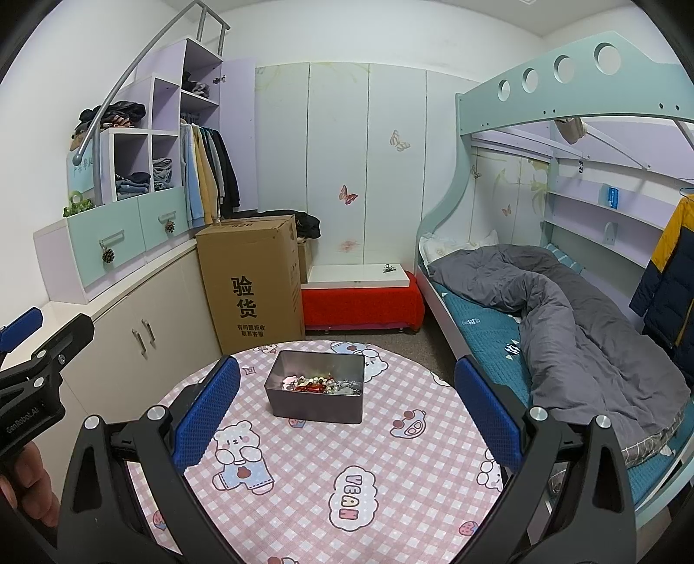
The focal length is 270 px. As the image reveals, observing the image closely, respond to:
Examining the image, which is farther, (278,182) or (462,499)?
(278,182)

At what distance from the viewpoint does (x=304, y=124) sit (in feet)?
4.956

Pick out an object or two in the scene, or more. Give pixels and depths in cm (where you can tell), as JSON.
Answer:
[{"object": "pink checked bear-print cloth", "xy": [347, 469], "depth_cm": 29.3}, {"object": "grey metal tin", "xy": [317, 391]}, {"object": "tall cardboard box", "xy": [252, 282], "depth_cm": 118.8}, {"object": "grey duvet", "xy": [564, 313], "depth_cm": 74.8}]

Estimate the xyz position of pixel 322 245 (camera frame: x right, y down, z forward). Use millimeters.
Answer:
(-173, -259, 1854)

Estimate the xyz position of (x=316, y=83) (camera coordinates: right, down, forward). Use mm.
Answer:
(-196, -1302, 1394)

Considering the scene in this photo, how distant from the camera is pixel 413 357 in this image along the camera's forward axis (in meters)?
1.538

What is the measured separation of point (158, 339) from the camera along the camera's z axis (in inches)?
32.98

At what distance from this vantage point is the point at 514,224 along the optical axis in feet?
5.757

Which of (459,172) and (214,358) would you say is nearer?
(214,358)

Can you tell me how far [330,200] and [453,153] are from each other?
3.003 ft

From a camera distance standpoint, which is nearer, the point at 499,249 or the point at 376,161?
the point at 499,249

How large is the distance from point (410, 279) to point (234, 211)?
126.3 centimetres

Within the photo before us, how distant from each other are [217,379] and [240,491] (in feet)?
0.974

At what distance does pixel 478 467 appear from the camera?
27.1cm

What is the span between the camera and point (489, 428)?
0.072 metres

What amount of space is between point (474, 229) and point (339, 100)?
130.8cm

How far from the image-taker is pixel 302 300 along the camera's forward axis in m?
1.603

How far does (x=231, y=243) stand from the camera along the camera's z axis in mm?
1103
